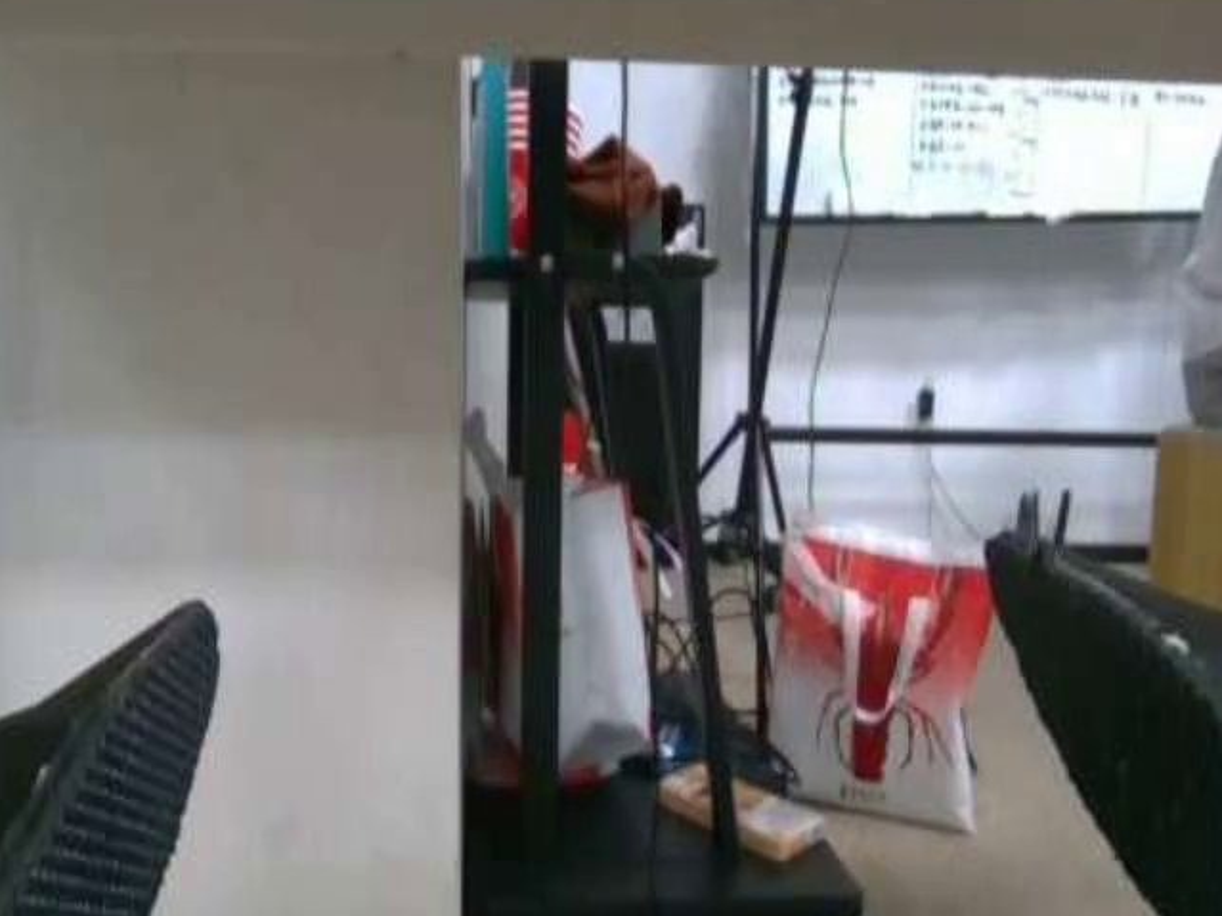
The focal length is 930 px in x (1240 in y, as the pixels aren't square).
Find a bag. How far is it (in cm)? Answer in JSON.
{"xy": [884, 620], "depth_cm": 128.3}
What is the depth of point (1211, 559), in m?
1.809
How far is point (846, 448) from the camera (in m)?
2.860
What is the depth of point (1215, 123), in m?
2.543
